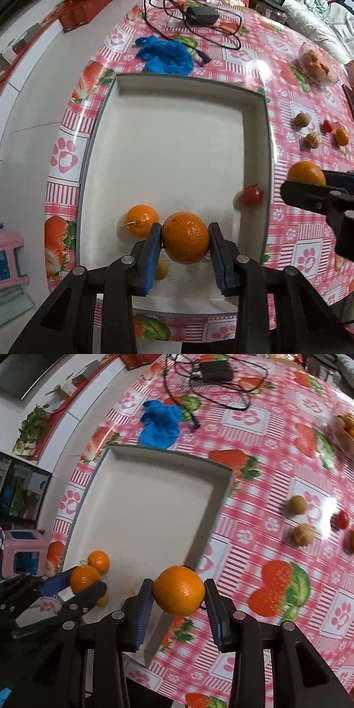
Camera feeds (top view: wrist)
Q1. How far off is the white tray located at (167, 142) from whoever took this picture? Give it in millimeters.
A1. 204 millimeters

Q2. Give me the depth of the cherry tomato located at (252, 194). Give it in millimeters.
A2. 177 millimeters

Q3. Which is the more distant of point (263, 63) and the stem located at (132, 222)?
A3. Point (263, 63)

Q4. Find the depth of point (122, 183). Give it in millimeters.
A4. 194 millimeters

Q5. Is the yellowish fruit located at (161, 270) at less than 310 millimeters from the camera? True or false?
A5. True

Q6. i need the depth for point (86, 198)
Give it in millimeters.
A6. 169 millimeters

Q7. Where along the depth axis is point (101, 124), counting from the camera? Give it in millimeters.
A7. 183 millimeters

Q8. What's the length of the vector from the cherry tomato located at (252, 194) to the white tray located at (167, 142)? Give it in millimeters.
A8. 120 millimeters

